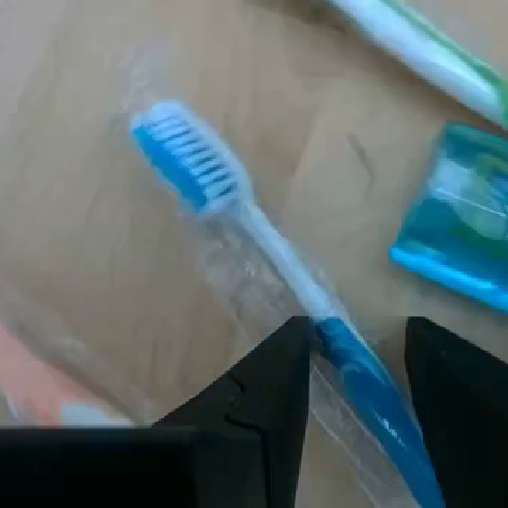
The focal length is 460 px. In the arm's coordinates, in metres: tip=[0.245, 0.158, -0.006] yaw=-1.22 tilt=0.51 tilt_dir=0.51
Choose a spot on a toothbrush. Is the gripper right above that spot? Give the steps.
Toothbrush: pixel (402, 33)
Going straight down, the gripper lands at: (357, 332)
Offset right in the picture ≈ 0.012 m
Offset up in the picture ≈ 0.067 m
Picture right, in the arm's axes = (cos(yaw), sin(yaw)) = (cos(-1.22), sin(-1.22)) = (0.344, -0.939)
Picture up, in the arm's axes = (-sin(yaw), cos(yaw)) = (0.939, 0.344)
Move = offset right × picture right + offset up × picture up = 0.012 × (0.344, -0.939) + 0.067 × (0.939, 0.344) = (0.067, 0.012) m
New position = tip + move = (0.245, 0.158) + (0.067, 0.012) = (0.312, 0.170) m
Distance to move = √(0.067² + 0.012²) = 0.068 m
Lined up (within 0.02 m)? 0.068 ≥ 0.02, so no
